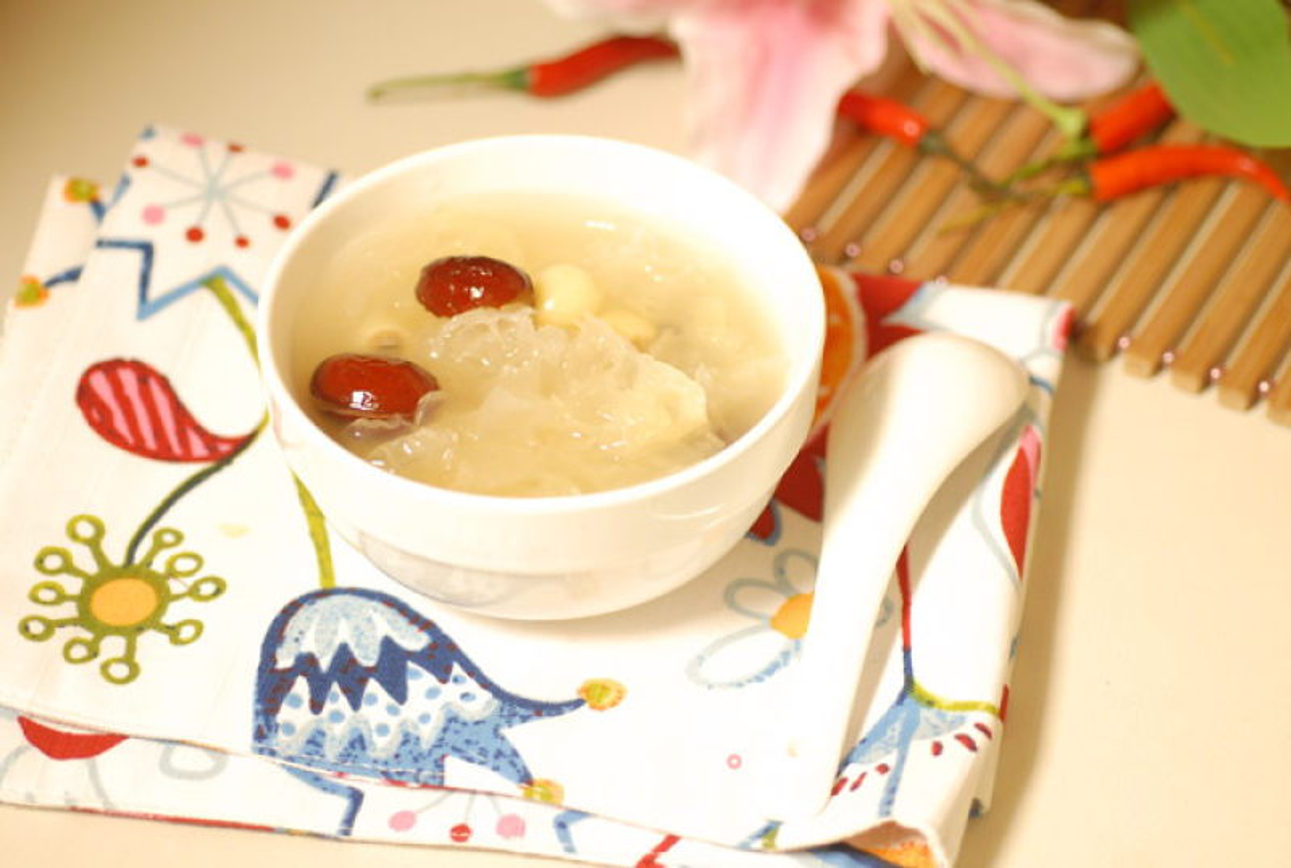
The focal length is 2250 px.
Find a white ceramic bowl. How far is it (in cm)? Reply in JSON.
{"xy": [554, 528], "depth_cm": 41.0}
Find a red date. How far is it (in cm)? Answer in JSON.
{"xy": [370, 386], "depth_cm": 42.9}
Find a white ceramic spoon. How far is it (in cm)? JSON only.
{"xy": [875, 528], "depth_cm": 46.2}
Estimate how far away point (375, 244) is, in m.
0.474
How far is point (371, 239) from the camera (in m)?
0.475
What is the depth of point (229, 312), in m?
0.523
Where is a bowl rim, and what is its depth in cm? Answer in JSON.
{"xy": [497, 500], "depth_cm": 40.6}
